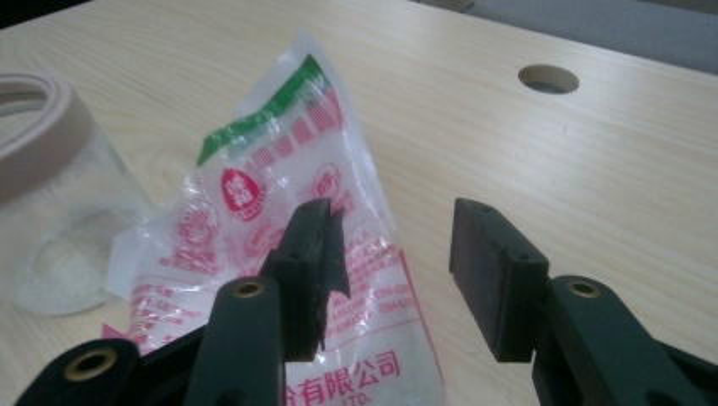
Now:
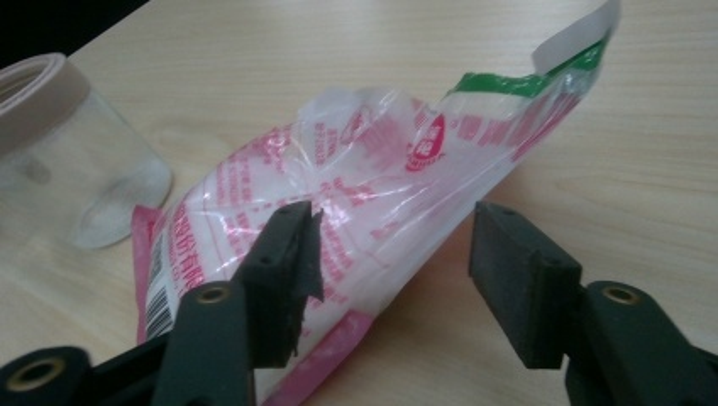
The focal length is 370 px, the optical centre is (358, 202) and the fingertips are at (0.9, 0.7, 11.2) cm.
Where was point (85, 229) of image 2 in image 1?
[38, 275]
